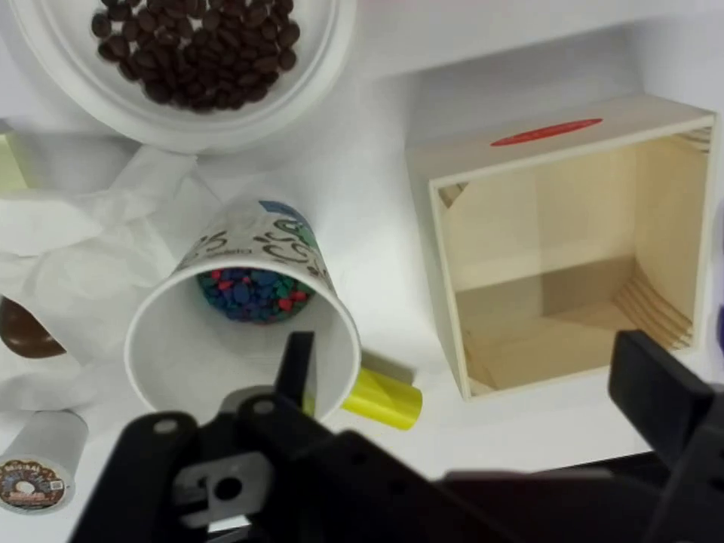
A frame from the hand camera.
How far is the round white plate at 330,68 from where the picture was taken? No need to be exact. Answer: 26 cm.
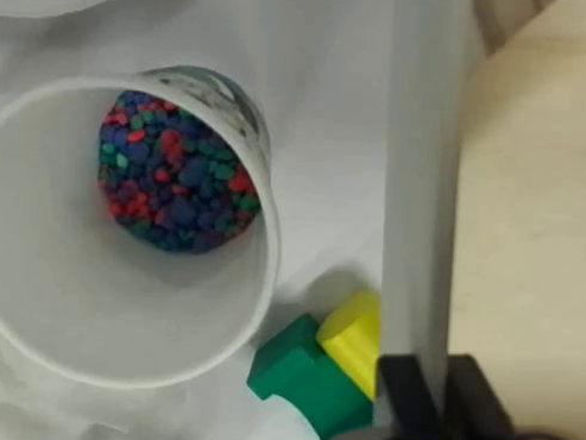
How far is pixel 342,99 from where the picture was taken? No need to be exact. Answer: 32 cm.
